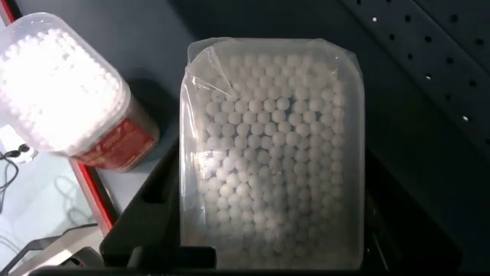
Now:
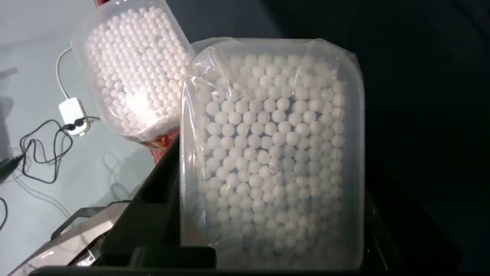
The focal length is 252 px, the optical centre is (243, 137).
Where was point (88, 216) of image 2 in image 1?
[41, 248]
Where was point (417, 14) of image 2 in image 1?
[317, 24]
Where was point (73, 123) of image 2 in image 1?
[17, 149]
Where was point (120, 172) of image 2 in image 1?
[76, 197]
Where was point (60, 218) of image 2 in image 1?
[7, 255]
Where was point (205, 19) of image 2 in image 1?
[128, 37]
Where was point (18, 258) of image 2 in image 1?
out of view
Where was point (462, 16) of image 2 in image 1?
[351, 24]
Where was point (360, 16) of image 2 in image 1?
[271, 27]
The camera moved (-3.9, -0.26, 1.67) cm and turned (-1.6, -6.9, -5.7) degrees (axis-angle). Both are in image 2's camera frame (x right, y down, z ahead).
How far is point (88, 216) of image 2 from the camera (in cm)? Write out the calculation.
Match in image 1: (41, 248)
Lens distortion: small
Corrected for the turn = (41, 248) rotated by (1.6, 6.9, 5.7) degrees = (80, 214)
Parallax in x = 80 - 88 = -8 px, too small to triangulate
Depth ~ 86.2 cm
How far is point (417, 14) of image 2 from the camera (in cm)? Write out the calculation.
Match in image 1: (317, 24)
Lens distortion: small
Corrected for the turn = (317, 24) rotated by (1.6, 6.9, 5.7) degrees = (365, 20)
Parallax in x = 365 - 417 = -52 px
Pixels from centre = 365 - 243 = 122 px
Depth = (focal length * move right - pixels from centre * move ahead) / parallax = (252 * (-3.9) - 122 * 1.67) / (-52) = (-982.8 - 203.74) / (-52) = -1186.54 / (-52) = 22.8 cm
